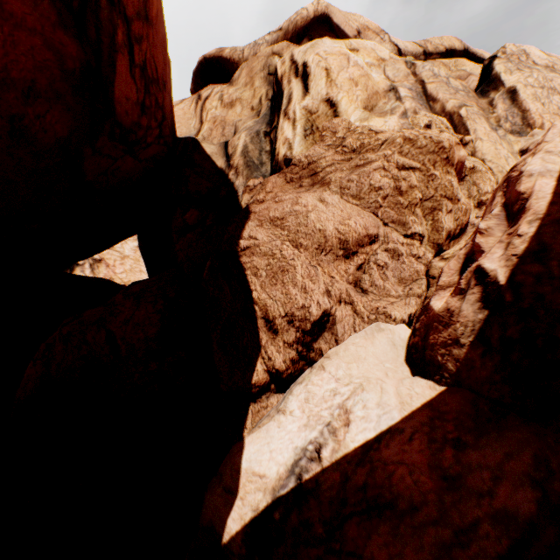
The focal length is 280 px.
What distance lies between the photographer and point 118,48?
4.88 meters

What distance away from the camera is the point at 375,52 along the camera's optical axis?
8.39 meters

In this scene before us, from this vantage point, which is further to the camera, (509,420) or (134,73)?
(134,73)

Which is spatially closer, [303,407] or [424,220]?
[303,407]

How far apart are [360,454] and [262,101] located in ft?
32.6

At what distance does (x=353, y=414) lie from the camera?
2.94 m

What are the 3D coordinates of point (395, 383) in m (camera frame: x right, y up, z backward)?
(1.28, -1.14, -3.08)

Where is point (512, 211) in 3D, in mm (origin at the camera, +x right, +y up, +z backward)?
(2201, 651, -2652)

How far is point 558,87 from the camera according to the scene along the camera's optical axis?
7.50 m

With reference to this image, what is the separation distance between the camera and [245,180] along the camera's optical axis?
23.5 feet

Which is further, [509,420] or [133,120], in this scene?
[133,120]

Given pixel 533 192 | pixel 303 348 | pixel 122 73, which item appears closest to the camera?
pixel 533 192

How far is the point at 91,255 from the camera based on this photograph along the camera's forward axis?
948 cm

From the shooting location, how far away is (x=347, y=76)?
6.43 meters

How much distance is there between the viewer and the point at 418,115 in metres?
6.36

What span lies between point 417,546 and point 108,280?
49.0 ft

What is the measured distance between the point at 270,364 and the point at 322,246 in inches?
73.8

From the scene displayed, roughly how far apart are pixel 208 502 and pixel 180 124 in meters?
10.1

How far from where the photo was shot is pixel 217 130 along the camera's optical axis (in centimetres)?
880

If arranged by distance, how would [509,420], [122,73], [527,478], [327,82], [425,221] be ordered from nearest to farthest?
[527,478] → [509,420] → [425,221] → [122,73] → [327,82]

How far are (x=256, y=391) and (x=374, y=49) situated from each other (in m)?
10.2

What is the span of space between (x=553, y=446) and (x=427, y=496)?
2.99ft

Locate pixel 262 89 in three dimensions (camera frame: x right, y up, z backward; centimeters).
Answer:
(-60, 631, -929)
